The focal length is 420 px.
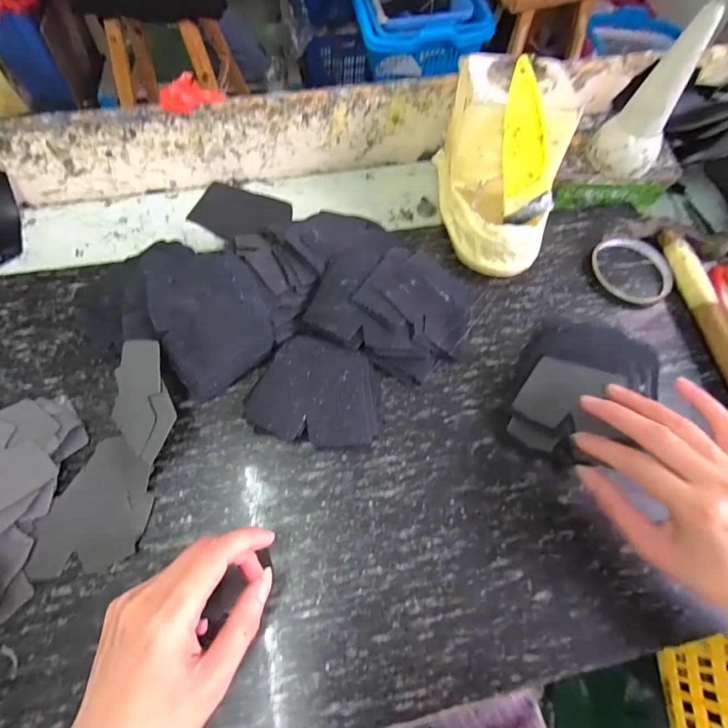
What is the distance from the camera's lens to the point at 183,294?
329mm

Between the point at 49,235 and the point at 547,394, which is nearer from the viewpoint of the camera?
the point at 547,394

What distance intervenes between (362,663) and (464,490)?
5.45 inches

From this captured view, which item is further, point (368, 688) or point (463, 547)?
point (463, 547)

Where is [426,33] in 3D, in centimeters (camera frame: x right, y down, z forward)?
(18.7, -101.0, 122.9)

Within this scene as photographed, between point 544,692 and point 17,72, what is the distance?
7.962 feet

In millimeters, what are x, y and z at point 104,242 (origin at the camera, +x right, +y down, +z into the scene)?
(-278, -130, 436)

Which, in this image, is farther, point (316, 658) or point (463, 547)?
point (463, 547)

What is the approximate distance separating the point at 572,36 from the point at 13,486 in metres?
1.913

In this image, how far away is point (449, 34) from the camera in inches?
49.22

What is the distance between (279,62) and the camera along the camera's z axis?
158.2cm

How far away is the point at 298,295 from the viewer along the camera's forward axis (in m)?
0.370

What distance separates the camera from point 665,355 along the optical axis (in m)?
0.406

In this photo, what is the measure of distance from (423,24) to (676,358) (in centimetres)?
131.8

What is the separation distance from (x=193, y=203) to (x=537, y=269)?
1.263 ft

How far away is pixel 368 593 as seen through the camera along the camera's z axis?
1.020ft

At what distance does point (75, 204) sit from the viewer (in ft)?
1.489

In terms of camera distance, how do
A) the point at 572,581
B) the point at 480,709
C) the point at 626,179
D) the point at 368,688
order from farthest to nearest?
the point at 626,179 → the point at 480,709 → the point at 572,581 → the point at 368,688

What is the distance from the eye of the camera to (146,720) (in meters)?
0.209

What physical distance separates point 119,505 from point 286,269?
22.8 centimetres

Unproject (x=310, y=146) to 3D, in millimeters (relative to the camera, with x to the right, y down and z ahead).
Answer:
(-63, -253, 472)

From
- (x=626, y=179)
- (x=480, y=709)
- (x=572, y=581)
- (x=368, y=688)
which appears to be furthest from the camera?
(x=626, y=179)

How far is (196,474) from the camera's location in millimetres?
333
